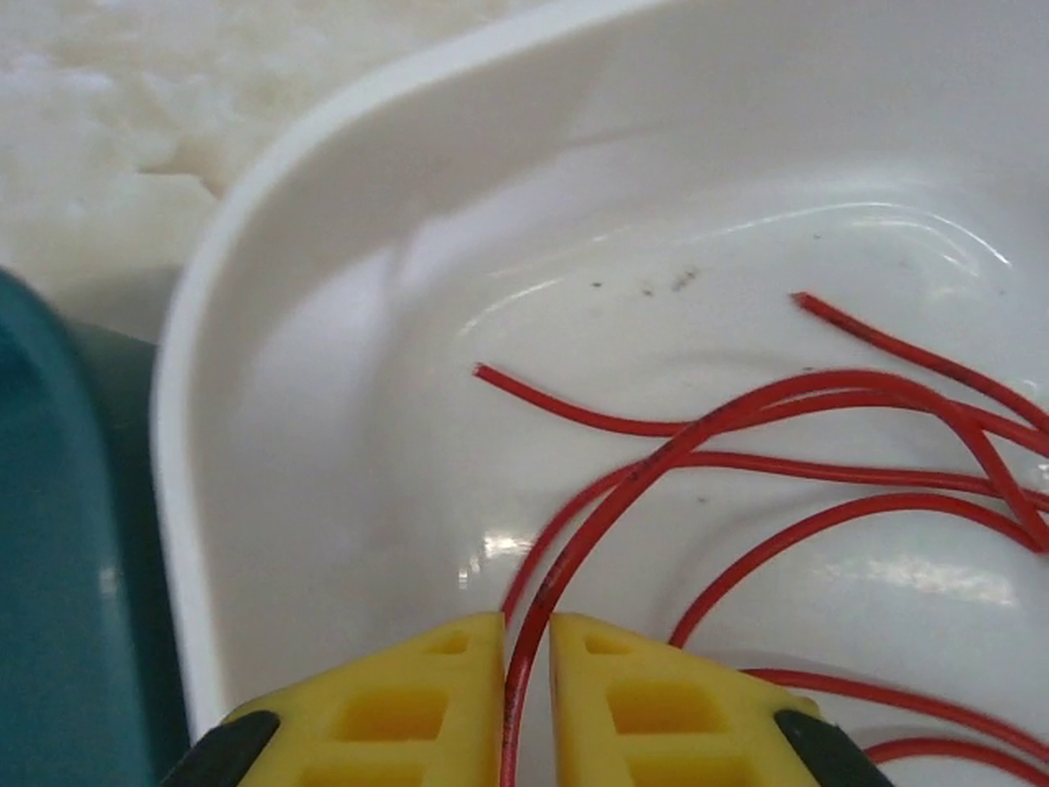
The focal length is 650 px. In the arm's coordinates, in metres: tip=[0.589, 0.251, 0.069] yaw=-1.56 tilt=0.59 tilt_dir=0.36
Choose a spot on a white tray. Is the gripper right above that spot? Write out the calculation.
White tray: pixel (584, 197)
Going straight down, the gripper lands at: (572, 590)
Error right in the picture ≈ 0.006 m
Error up in the picture ≈ 0.078 m
Picture right, in the arm's axes = (cos(yaw), sin(yaw)) = (cos(-1.56), sin(-1.56)) = (0.011, -1.000)
Picture up, in the arm's axes = (-sin(yaw), cos(yaw)) = (1.000, 0.011)
Move = error right * picture right + error up * picture up = 0.006 * (0.011, -1.000) + 0.078 * (1.000, 0.011) = (0.078, -0.005) m
Goal = tip + move = (0.589, 0.251) + (0.078, -0.005) = (0.667, 0.246) m
Length of the move = sqrt(0.078^2 + (-0.005)^2) = 0.078 m
Lined up (within 0.02 m)? 0.078 >= 0.02, so no
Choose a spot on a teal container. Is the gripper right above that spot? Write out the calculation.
Teal container: pixel (92, 714)
Going straight down, the gripper lands at: (572, 590)
Error right in the picture ≈ -0.122 m
Error up in the picture ≈ -0.036 m
Picture right, in the arm's axes = (cos(yaw), sin(yaw)) = (cos(-1.56), sin(-1.56)) = (0.011, -1.000)
Picture up, in the arm's axes = (-sin(yaw), cos(yaw)) = (1.000, 0.011)
Move = error right * picture right + error up * picture up = -0.122 * (0.011, -1.000) + (-0.036) * (1.000, 0.011) = (-0.037, 0.122) m
Goal = tip + move = (0.589, 0.251) + (-0.037, 0.122) = (0.552, 0.373) m
Length of the move = sqrt((-0.037)^2 + 0.122^2) = 0.127 m
Lined up (within 0.02 m)? 0.127 >= 0.02, so no
